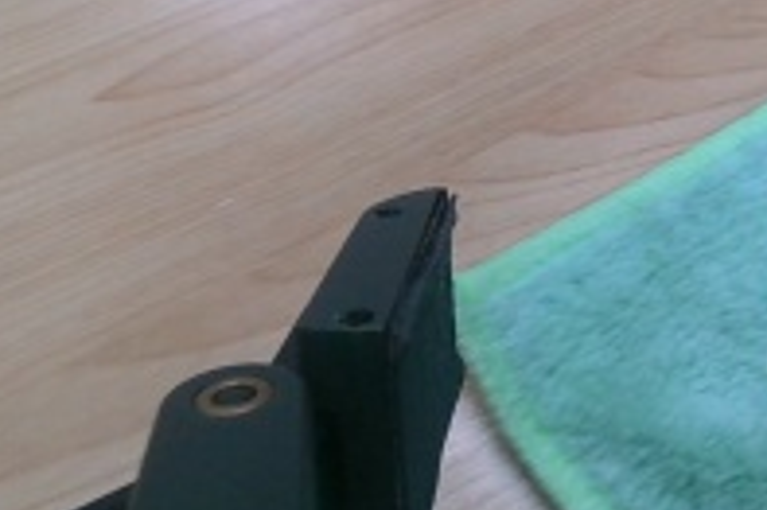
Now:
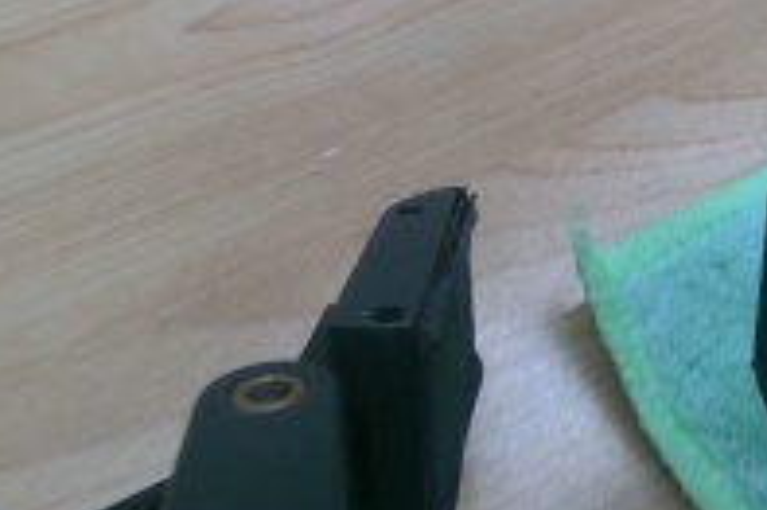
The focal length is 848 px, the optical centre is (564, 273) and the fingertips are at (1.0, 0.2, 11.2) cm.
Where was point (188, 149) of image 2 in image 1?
[96, 207]
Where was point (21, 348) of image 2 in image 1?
out of view
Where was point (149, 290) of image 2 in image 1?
[59, 335]
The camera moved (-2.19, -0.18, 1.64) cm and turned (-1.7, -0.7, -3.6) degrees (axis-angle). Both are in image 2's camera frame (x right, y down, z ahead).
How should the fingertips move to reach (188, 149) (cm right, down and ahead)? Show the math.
Match in image 1: (96, 207)
Lens distortion: small
Without the rotation = (96, 207) rotated by (1.7, 0.7, 3.6) degrees = (114, 153)
Disparity in x = 114 - 188 = -74 px
Pixels from centre = 114 - 564 = -450 px
Depth = (focal length × move right - pixels from centre × move ahead) / disparity = (848 × (-2.19) - (-450) × 1.64) / (-74) = (-1857.12 - (-738)) / (-74) = -1119.12 / (-74) = 15.1 cm
Right of the camera = (x - centre x) × depth / focal length = (188 - 564) × 15.1 / 848 = -6.7 cm
Down from the camera = (y - centre y) × depth / focal length = (149 - 273) × 15.1 / 848 = -2.2 cm
From the fingertips = (right, down, depth) - fingertips = (-6.7, -2.2, 15.1) - (1.0, 0.2, 11.2) = (-7.7, -2.4, 3.9) cm
If I closed now, would that point be between the fingertips? no
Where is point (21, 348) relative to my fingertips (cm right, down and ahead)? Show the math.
Match in image 1: out of view, so can't triangulate
Estimated depth ≈ 12.8 cm
Right of the camera = (x - centre x) × depth / focal length = (21 - 564) × 12.8 / 848 = -8.2 cm
Down from the camera = (y - centre y) × depth / focal length = (348 - 273) × 12.8 / 848 = 1.1 cm
From the fingertips = (right, down, depth) - fingertips = (-8.2, 1.1, 12.8) - (1.0, 0.2, 11.2) = (-9.2, 0.9, 1.6) cm
If I closed now, would that point be between the fingertips? no
